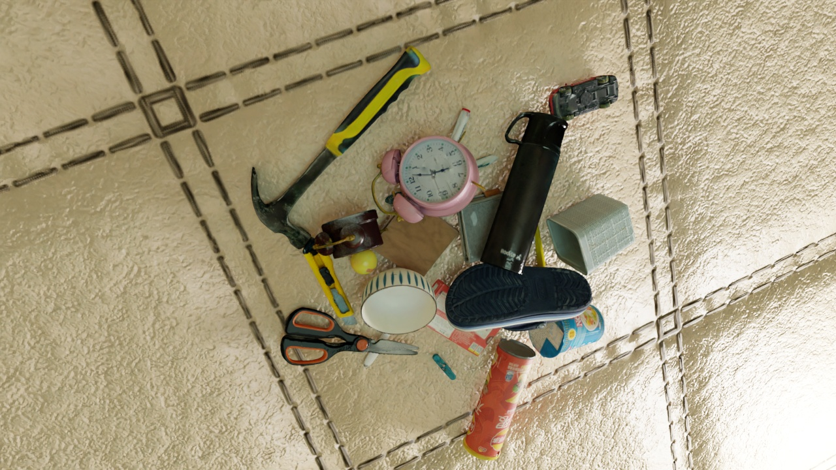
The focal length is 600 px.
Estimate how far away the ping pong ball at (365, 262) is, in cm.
91.1
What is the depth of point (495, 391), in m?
1.046
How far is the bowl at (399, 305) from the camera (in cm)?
92.7
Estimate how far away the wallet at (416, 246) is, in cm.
93.1
